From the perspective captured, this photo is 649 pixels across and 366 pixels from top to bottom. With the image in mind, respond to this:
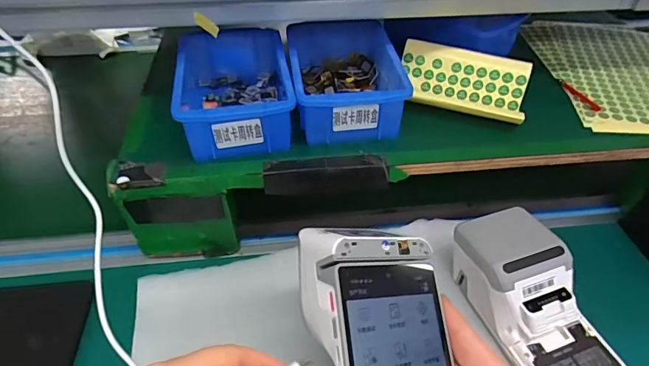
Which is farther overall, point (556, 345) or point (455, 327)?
point (556, 345)

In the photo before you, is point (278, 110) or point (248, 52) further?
point (248, 52)

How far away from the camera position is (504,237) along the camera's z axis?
368 millimetres

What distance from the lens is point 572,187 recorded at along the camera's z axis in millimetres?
496

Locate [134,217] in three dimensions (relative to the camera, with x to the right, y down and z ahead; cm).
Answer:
(-16.7, 3.0, 38.0)

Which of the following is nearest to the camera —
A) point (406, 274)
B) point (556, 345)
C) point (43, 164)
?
point (406, 274)

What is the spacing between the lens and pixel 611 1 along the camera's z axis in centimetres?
43.8

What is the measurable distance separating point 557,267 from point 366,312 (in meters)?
0.197

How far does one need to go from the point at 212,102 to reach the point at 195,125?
8.5cm

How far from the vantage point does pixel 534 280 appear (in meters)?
0.350

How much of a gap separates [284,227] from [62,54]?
21.03 inches

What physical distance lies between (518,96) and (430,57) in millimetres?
92

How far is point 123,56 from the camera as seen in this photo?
0.731 m

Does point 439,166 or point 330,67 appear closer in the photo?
point 439,166

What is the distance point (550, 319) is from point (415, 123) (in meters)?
0.205

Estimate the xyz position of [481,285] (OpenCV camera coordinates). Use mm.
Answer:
(132, 86, 363)

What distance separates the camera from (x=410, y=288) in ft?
0.911

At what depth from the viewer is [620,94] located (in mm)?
445

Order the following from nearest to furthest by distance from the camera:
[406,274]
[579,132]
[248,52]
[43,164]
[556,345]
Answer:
[406,274] < [556,345] < [579,132] < [248,52] < [43,164]

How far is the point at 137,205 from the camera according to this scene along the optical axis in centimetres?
37.0

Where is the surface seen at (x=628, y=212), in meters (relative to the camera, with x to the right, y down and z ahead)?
(0.321, 0.032, 0.456)

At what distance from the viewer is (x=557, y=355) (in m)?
0.340

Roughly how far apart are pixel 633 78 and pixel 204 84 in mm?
461
